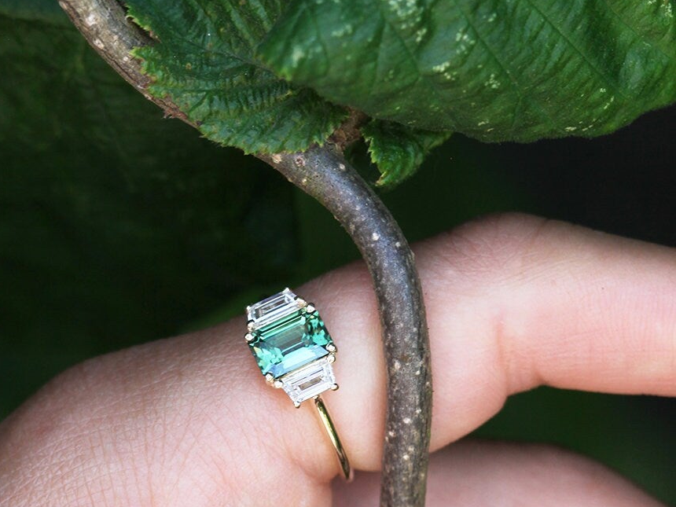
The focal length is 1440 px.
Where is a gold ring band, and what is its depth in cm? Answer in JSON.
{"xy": [334, 439], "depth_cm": 13.2}
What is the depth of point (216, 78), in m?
0.12
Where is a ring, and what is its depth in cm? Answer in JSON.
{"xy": [295, 356], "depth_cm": 12.9}
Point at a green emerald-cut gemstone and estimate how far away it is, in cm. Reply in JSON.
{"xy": [290, 342], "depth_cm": 13.0}
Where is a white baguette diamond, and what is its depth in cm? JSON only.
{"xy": [309, 381], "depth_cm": 12.9}
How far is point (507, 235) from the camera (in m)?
0.14
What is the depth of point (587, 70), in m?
0.11
